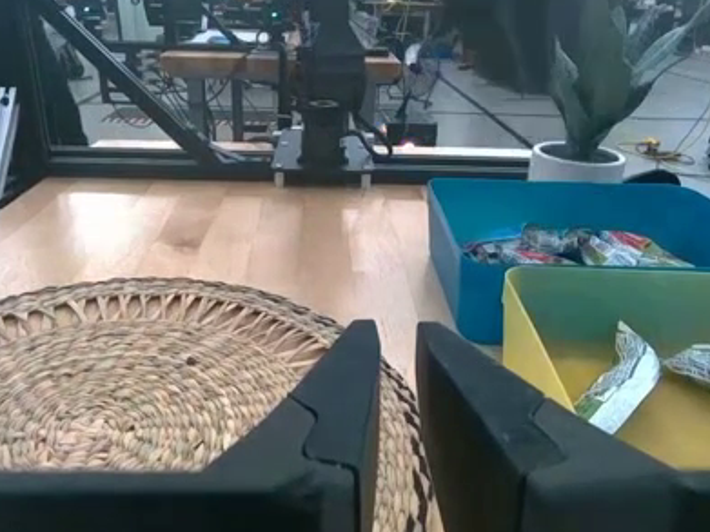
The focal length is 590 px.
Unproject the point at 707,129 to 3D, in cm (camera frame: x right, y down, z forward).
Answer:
(281.6, -109.2, 465.6)

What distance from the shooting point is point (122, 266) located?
1.706 ft

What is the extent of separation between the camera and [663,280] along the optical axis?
15.27 inches

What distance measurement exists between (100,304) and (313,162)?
35.7 cm

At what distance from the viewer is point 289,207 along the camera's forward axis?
0.663m

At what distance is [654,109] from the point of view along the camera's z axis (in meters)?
5.037

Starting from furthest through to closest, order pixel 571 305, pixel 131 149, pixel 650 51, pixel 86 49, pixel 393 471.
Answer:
pixel 131 149 > pixel 86 49 > pixel 650 51 > pixel 571 305 > pixel 393 471

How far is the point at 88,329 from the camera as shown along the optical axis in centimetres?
41.5

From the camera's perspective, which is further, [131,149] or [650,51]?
[131,149]

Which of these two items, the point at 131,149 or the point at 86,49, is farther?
the point at 131,149

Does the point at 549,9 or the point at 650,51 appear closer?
the point at 549,9

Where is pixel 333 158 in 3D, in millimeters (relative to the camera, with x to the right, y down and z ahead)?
(-28, -135, 734)

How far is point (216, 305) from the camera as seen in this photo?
0.449 meters

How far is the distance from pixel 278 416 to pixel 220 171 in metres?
0.709

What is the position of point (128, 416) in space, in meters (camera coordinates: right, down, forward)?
(-0.131, 0.087, 0.335)

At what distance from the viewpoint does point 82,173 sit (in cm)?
73.9

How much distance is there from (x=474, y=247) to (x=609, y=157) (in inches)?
8.42

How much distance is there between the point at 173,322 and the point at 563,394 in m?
0.278

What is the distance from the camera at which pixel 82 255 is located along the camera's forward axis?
1.758ft

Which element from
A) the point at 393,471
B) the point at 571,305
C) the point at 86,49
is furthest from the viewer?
the point at 86,49

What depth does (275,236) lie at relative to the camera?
1.943 feet

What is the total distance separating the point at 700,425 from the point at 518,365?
4.67 inches

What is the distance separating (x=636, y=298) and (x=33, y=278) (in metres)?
0.472
